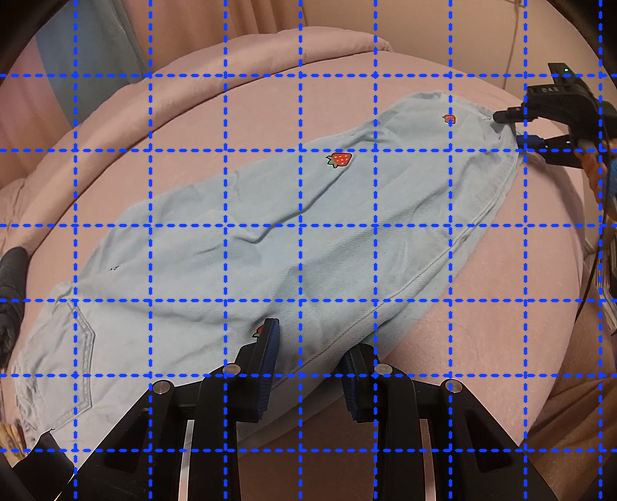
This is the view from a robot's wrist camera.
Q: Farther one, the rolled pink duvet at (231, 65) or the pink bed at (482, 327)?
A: The rolled pink duvet
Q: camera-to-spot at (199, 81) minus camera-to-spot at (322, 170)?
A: Around 0.182 m
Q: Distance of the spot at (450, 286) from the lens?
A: Around 0.134 m
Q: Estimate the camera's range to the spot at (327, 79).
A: Around 0.362 m
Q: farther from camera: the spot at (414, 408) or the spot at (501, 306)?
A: The spot at (501, 306)
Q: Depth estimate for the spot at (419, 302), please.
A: Around 0.130 m
